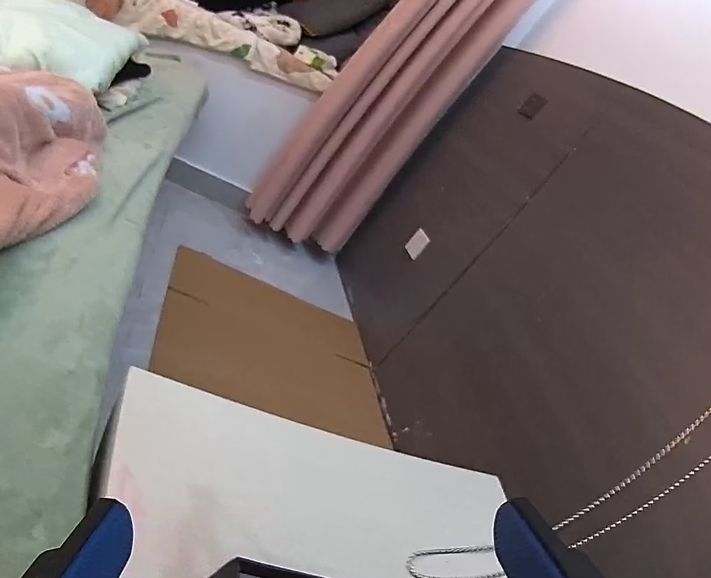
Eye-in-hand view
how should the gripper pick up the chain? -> Pinch gently, lift slowly, avoid snagging.
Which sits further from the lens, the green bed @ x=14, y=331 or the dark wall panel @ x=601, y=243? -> the dark wall panel
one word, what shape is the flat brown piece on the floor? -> Rectangular
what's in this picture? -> A tilted view of a room with bedding on the left, a pink curtain, a dark panelled wall, and a white surface with a chain on it in front of the gripper.
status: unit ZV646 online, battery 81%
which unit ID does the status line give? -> The unit ID is ZV646.
